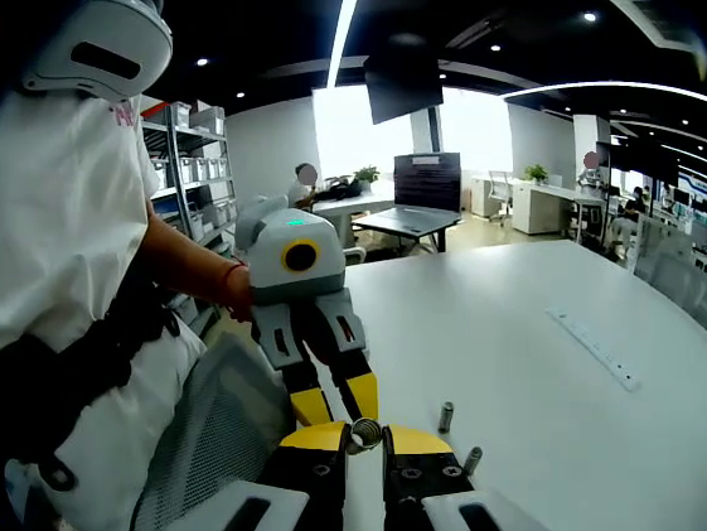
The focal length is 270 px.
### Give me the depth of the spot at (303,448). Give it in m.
0.077 m

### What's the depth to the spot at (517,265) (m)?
0.759 m

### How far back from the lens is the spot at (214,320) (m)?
2.024 m

